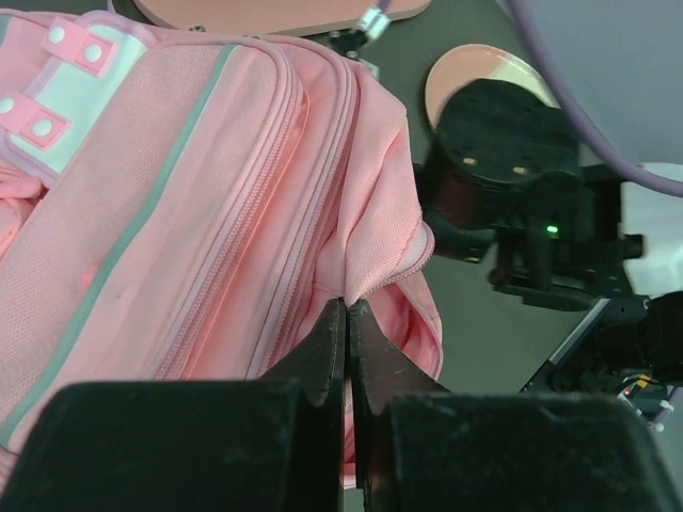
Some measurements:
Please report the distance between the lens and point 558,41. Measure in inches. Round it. Its depth is about 24 inches.
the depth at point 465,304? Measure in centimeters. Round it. About 47 centimeters from the camera.
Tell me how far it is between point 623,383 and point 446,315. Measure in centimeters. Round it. Looks like 24 centimeters.
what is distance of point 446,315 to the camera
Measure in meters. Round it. Approximately 0.46 meters.
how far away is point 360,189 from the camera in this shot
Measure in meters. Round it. The camera is 0.15 meters from point 360,189.
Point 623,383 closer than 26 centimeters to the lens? nope
